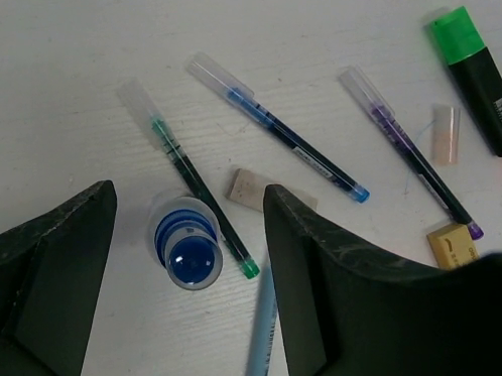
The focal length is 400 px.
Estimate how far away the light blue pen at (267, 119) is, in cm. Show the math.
Actual size ≈ 14.3 cm
Edges: (191, 58), (367, 198)
Apparent size = sqrt((367 - 191)^2 + (198 - 58)^2) = 225 px
Distance = focal length * actual size / apparent size = 400 * 14.3 / 225 = 25.4 cm
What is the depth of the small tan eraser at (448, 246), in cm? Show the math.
Actual size ≈ 2.5 cm
Edges: (434, 253), (470, 238)
Apparent size = sqrt((470 - 434)^2 + (253 - 238)^2) = 39 px
Distance = focal length * actual size / apparent size = 400 * 2.5 / 39 = 25.6 cm
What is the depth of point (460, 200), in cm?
26.7
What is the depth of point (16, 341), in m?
0.073
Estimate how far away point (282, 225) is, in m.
0.110
